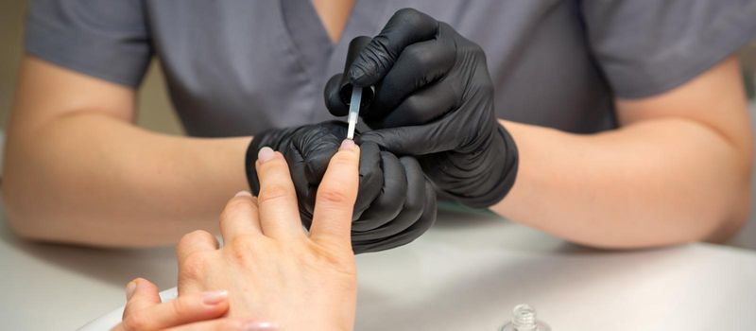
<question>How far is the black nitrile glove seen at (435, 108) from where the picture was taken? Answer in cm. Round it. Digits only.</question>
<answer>78</answer>
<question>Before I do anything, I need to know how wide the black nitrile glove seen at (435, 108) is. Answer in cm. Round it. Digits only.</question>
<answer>9</answer>
